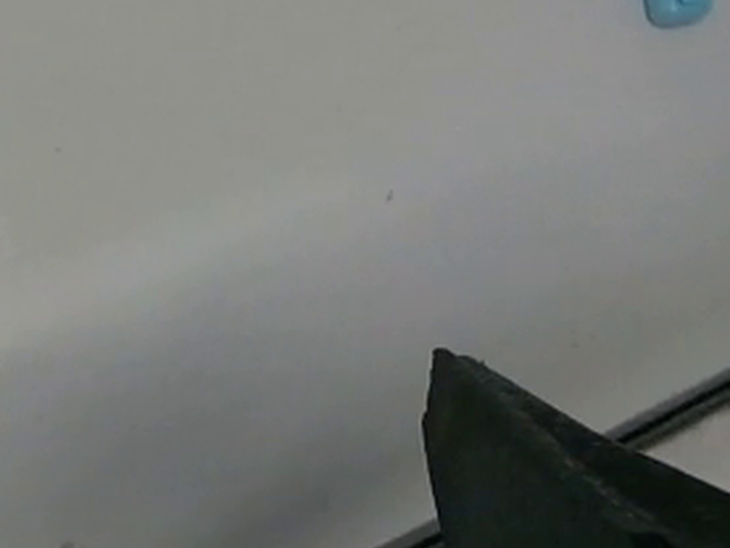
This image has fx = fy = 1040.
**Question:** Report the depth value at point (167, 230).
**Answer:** 33.8 centimeters

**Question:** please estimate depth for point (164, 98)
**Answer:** 34.0 centimeters

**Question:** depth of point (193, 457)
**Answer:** 33.7 centimeters

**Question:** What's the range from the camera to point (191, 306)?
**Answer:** 33.9 centimeters

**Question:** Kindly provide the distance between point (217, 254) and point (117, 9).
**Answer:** 8.8 centimeters

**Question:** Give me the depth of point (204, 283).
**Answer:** 34.1 centimeters

